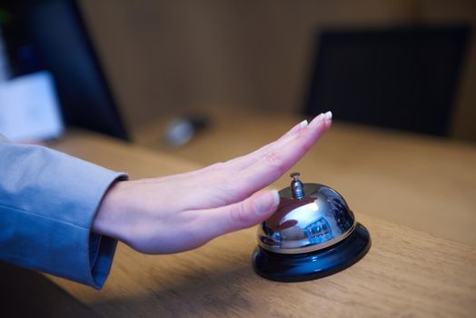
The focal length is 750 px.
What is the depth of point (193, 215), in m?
0.539
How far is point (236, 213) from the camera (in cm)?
52.7
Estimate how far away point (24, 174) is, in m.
0.574
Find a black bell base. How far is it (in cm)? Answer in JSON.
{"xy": [312, 259], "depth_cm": 53.3}
